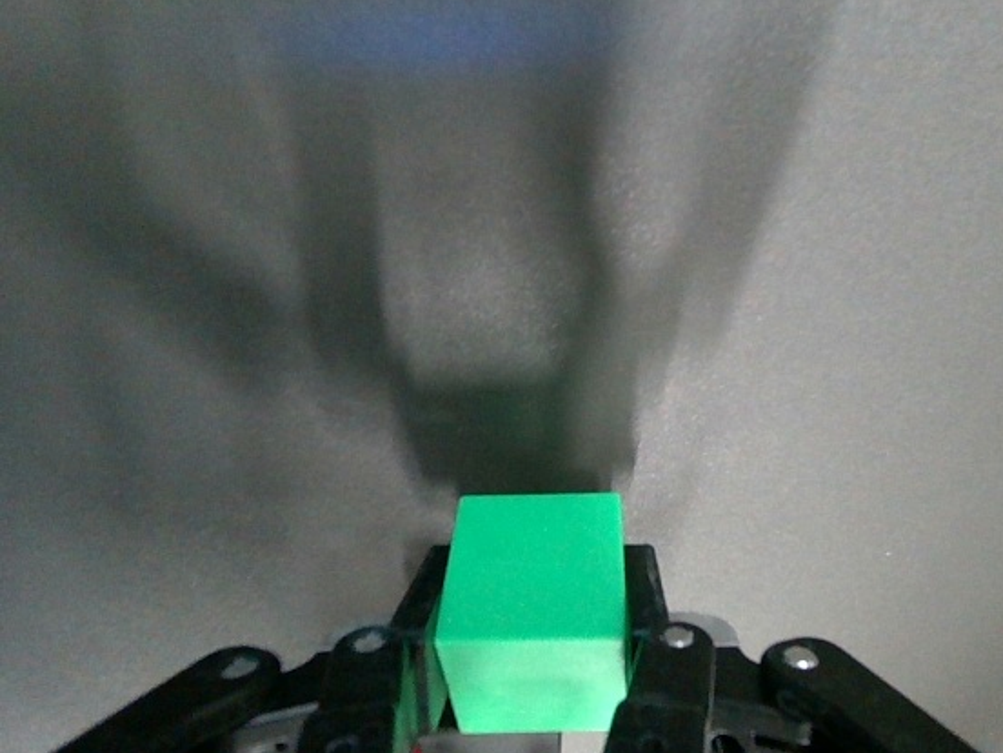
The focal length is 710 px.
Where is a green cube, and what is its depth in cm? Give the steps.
Pixel: (531, 624)
Edges: (530, 495), (530, 732)
Span in the image = 732 - 495 = 237 px
Actual span ≈ 4.5 cm
Distance from the camera = focal length · actual span / span in the image = 710 · 4.5 / 237 = 13.5 cm
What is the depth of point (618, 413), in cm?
15.4
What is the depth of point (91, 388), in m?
0.143
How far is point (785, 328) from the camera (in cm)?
14.4
